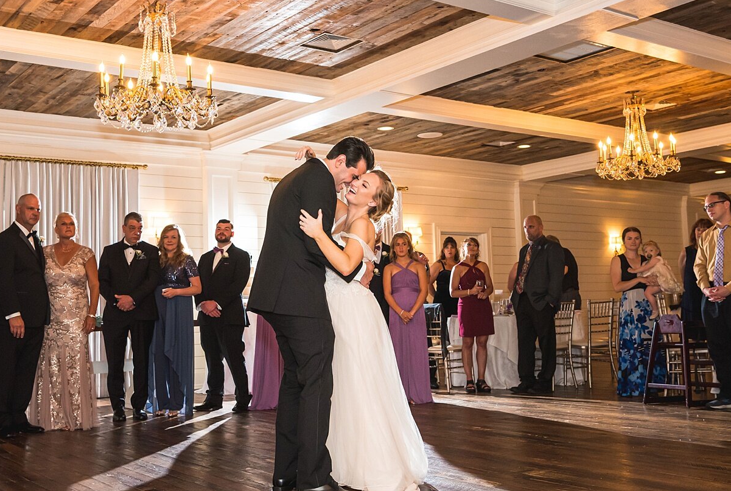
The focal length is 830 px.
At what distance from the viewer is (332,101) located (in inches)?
324

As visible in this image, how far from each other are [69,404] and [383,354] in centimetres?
329

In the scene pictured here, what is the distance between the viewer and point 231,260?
7.13 meters

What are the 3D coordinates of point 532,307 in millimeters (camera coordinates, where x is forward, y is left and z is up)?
(8080, -1601, -596)

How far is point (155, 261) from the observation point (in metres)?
6.66

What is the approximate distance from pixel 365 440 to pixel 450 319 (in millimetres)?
5706

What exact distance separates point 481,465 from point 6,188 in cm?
687

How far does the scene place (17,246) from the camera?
19.2ft

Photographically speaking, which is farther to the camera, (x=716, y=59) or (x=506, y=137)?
(x=506, y=137)

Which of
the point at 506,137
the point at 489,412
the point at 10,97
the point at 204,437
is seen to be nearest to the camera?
the point at 204,437

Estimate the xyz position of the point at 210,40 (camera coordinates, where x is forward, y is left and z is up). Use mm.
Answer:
(6720, 1259, 1670)

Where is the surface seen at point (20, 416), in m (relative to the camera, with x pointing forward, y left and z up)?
(5.89, 2.46, -1.22)

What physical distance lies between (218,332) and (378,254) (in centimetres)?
158

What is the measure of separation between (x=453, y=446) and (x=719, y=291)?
2574mm

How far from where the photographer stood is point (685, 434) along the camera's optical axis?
5.07 m

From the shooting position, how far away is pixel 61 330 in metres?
6.03

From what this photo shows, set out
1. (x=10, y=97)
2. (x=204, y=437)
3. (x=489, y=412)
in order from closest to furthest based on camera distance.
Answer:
(x=204, y=437) → (x=489, y=412) → (x=10, y=97)

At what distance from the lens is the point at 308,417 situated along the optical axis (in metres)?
3.32

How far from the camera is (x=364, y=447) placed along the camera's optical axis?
3.45 meters

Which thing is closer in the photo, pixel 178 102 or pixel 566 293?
pixel 178 102

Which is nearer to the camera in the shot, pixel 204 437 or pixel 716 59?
pixel 204 437

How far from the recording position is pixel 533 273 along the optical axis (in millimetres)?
7992

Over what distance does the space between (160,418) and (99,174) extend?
4.15 meters
